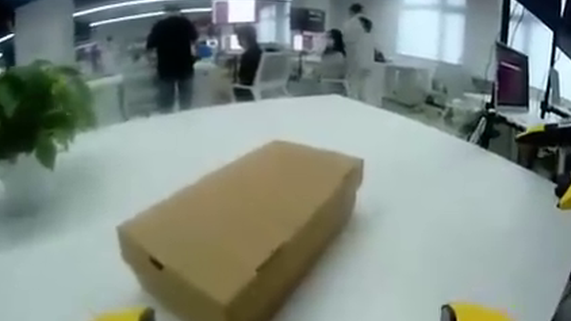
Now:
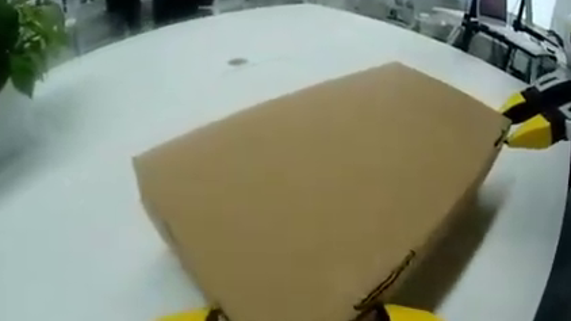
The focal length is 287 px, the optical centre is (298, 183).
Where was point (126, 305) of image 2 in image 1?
out of view
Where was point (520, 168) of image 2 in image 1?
[499, 289]
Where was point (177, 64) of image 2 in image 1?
[190, 157]
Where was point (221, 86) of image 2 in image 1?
hidden
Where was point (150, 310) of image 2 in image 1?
out of view
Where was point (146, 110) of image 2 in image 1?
[149, 202]
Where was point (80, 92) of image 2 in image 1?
[103, 166]
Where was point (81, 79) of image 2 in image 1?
[108, 151]
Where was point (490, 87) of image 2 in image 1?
[496, 188]
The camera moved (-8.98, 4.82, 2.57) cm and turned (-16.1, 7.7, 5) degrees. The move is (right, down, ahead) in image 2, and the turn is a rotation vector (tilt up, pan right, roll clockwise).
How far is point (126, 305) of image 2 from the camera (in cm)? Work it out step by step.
In image 1: out of view, so can't triangulate
Estimated depth ≈ 17.8 cm
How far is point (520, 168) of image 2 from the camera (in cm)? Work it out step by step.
In image 1: (499, 289)
Lens distortion: too large to triangulate
Estimated depth ≈ 31.9 cm
